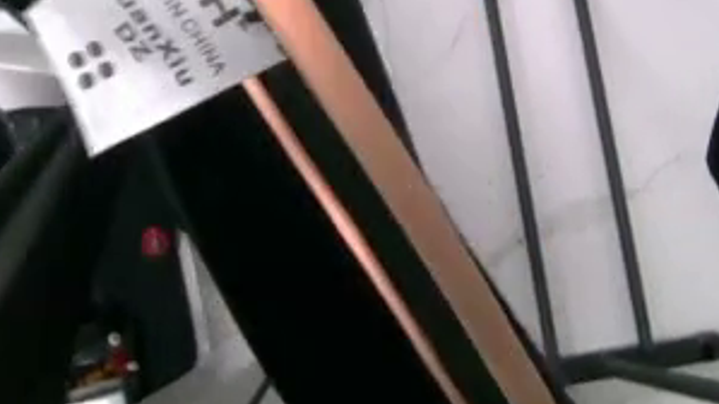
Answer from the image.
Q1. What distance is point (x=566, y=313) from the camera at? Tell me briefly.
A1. About 44.4 inches from the camera.

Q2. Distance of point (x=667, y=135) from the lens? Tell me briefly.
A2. 46.2 inches.

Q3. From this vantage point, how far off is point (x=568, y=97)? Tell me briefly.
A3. 45.4 inches from the camera.

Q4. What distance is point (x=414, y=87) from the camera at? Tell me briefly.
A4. Point (x=414, y=87) sits about 44.1 inches away.

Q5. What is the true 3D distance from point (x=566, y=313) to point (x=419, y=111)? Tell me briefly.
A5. It comes to 14.0 inches.

